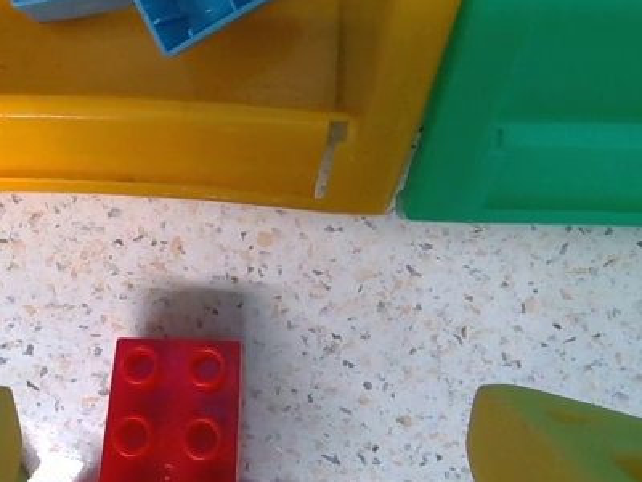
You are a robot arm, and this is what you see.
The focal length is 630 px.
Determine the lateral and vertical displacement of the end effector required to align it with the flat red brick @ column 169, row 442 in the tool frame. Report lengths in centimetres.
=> left by 1.6, down by 4.6
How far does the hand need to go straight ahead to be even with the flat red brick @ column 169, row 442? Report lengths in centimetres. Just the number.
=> 3.5
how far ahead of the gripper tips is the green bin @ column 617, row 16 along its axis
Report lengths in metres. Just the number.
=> 0.096
